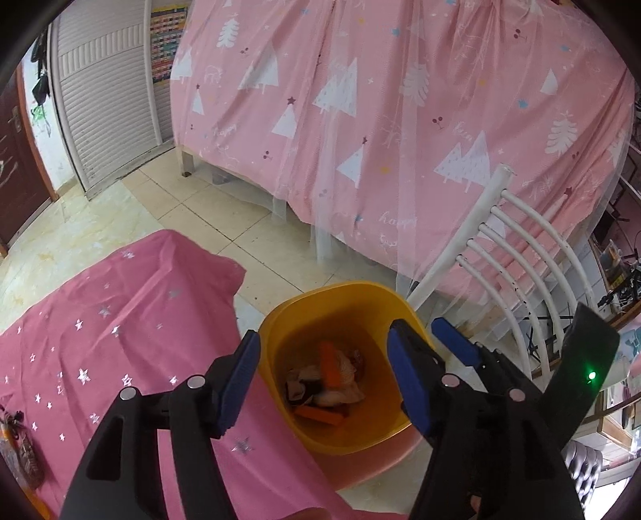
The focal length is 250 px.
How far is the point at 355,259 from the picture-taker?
1116 millimetres

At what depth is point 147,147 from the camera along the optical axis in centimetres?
145.6

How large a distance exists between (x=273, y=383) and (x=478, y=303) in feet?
2.69

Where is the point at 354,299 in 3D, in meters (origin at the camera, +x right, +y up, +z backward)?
(0.050, -0.041, -0.375)

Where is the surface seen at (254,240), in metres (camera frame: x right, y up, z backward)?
(-0.340, 0.162, -1.208)

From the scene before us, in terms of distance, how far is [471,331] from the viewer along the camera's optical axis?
88.1cm

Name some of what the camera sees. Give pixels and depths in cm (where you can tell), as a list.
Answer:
- yellow bin (280,332)
- pink tree-print drape (360,120): 70.1 cm
- trash (328,384): 42.4 cm
- pink starred cloth (120,320): 15.4 cm

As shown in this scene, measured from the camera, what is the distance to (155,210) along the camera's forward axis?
48.61 inches

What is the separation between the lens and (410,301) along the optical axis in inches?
19.54

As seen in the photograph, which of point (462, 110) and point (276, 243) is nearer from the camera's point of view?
point (462, 110)

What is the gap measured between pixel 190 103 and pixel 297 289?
1171 mm

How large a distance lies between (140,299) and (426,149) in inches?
34.13

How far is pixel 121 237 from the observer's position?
1.08 m

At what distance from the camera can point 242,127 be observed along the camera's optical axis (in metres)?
0.94

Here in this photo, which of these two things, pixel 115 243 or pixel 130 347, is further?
pixel 115 243

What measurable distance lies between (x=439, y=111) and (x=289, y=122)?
56.9cm

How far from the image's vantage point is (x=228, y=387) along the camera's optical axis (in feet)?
0.24

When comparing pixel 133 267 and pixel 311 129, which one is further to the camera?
pixel 311 129
